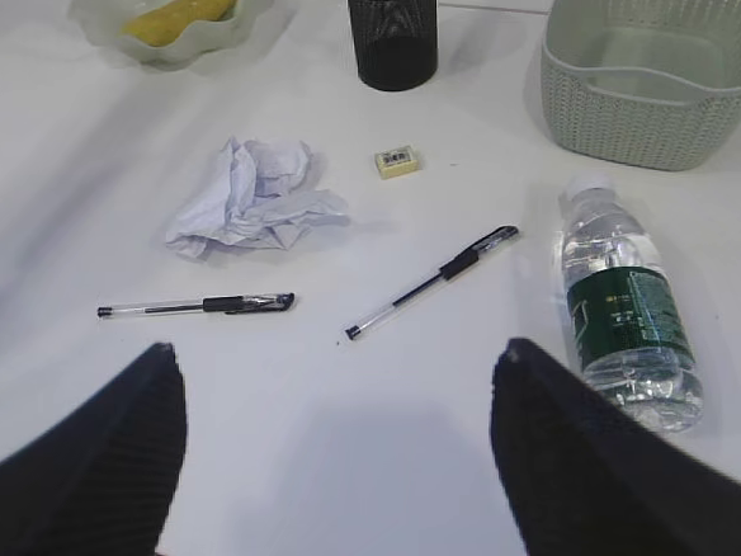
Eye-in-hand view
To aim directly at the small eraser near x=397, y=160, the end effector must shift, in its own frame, down.
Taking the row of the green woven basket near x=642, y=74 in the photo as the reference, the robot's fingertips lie below it.
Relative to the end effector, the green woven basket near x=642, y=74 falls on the right.
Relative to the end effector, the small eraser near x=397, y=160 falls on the right.
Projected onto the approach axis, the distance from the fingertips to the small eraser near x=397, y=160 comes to 40.1 cm.
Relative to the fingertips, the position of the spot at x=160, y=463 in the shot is lower.
